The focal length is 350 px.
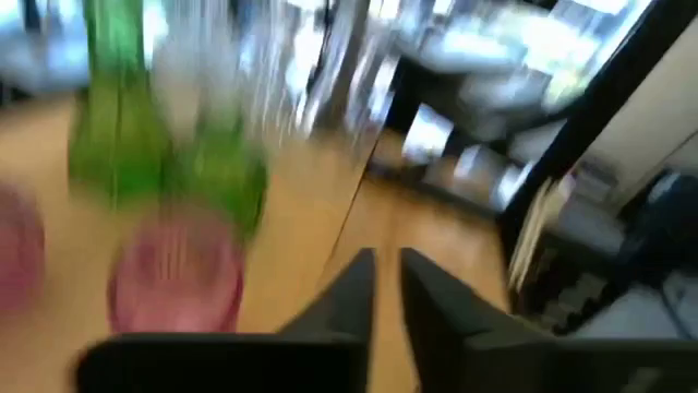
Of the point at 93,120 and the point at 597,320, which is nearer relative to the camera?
the point at 93,120

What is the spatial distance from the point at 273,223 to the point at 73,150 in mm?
130

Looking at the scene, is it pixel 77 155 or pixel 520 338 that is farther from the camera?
pixel 77 155

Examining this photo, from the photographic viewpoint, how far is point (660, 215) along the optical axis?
0.56 meters

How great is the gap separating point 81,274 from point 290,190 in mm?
147

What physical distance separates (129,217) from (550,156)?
53.0 centimetres

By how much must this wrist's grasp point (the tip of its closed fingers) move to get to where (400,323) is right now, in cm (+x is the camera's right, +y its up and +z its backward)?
(4.5, -12.1, -29.0)

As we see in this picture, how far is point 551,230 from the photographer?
1.999 ft

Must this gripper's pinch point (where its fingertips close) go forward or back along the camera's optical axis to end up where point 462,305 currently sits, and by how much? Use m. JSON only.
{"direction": "back", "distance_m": 0.041}

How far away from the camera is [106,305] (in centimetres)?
17.8

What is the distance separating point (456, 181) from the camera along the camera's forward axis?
665 millimetres

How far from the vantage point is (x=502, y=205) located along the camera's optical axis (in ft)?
2.01

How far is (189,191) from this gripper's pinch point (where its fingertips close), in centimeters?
14.8

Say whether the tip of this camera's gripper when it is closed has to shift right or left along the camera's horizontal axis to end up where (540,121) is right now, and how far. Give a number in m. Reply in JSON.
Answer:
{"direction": "right", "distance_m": 0.255}

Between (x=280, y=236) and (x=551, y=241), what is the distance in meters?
0.53

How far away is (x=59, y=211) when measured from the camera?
0.21m

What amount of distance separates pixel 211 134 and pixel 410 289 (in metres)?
0.16

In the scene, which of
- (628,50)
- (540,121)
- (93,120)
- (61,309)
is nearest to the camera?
(61,309)

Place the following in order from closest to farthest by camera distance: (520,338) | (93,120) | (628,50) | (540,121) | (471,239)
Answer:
(520,338) → (93,120) → (628,50) → (540,121) → (471,239)

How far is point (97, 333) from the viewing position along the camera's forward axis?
168 mm

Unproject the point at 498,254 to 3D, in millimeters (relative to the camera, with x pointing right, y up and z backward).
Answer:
(232, -86, -557)

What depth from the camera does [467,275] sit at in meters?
0.50

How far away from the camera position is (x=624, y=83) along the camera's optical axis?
435 millimetres

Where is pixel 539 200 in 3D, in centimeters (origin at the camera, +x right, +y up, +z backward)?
(28.7, 0.0, -53.9)

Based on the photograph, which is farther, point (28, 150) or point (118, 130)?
point (28, 150)

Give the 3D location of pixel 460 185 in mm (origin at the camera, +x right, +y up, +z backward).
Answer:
(203, 29, -662)

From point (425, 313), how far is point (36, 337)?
183 mm
